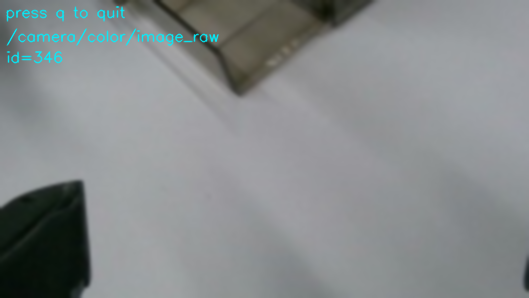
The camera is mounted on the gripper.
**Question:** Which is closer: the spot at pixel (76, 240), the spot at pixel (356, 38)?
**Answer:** The spot at pixel (76, 240).

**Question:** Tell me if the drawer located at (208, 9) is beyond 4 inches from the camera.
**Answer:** Yes.

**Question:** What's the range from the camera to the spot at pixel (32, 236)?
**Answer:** About 2.7 inches.

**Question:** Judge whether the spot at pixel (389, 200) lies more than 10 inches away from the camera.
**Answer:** No.

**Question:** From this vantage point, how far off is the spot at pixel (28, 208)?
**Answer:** About 3.0 inches.

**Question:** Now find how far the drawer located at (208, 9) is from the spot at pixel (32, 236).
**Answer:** About 8.6 inches.

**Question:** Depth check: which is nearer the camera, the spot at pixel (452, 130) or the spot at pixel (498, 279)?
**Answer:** The spot at pixel (498, 279).

